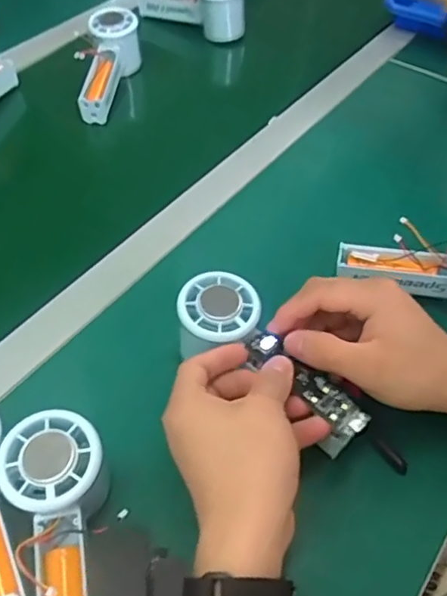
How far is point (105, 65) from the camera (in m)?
0.644
